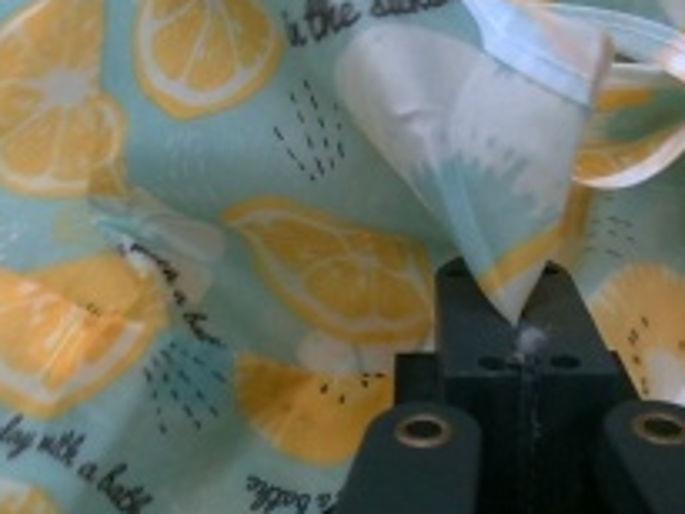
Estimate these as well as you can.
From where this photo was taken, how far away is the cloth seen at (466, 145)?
9.3 cm
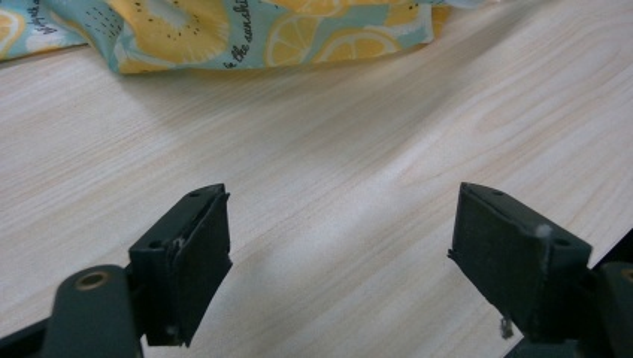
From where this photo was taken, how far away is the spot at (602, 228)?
13.1 cm
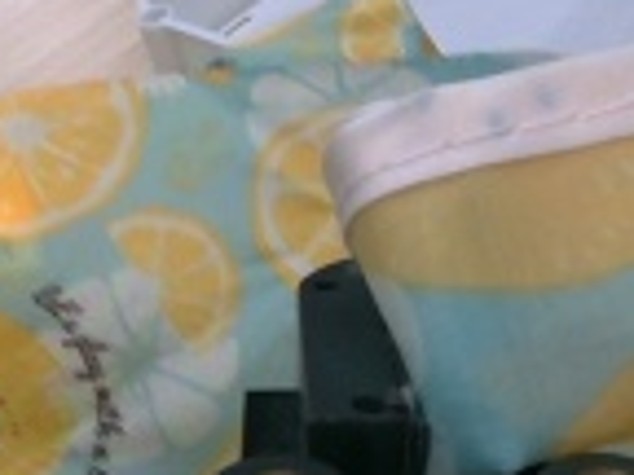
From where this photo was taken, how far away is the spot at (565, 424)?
8.2 cm
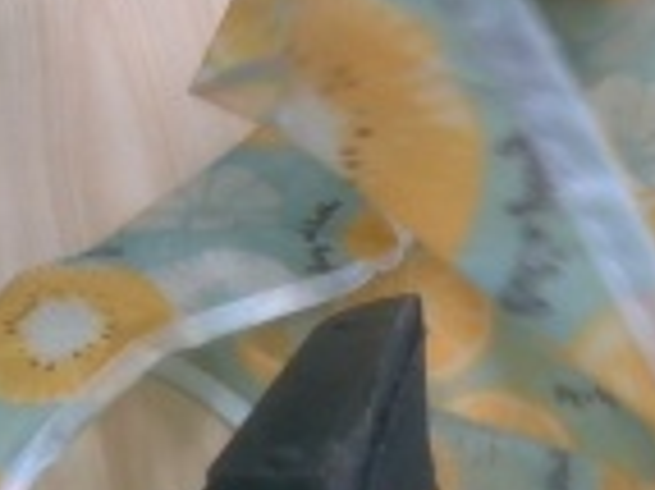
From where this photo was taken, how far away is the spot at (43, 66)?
36.6 cm
